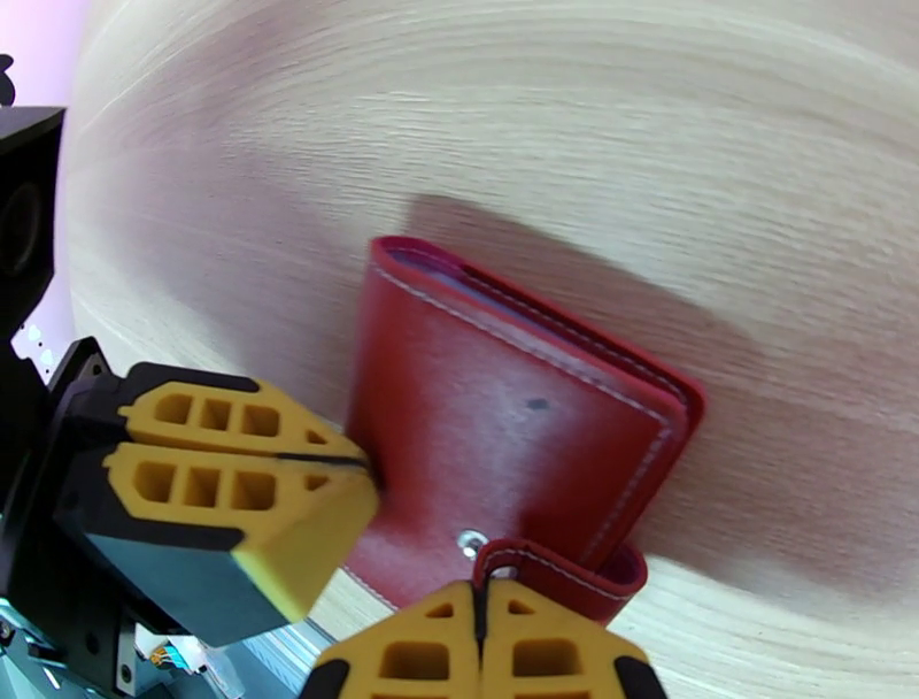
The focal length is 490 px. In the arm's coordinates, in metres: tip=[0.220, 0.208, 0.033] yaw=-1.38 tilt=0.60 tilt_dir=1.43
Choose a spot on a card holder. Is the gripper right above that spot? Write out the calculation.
Card holder: at (515, 428)
Where the gripper would land: (549, 533)
Gap right in the picture ≈ 0.000 m
Gap up in the picture ≈ 0.036 m
Picture right, in the arm's axes = (cos(yaw), sin(yaw)) = (cos(-1.38), sin(-1.38)) = (0.190, -0.982)
Picture up, in the arm's axes = (-sin(yaw), cos(yaw)) = (0.982, 0.190)
Move = gap right × picture right + gap up × picture up = 0.000 × (0.190, -0.982) + 0.036 × (0.982, 0.190) = (0.035, 0.007) m
Target = tip + move = (0.220, 0.208) + (0.035, 0.007) = (0.255, 0.215) m
Length of the move = √(0.035² + 0.007²) = 0.036 m
Lined up (within 0.02 m)? 0.036 ≥ 0.02, so no
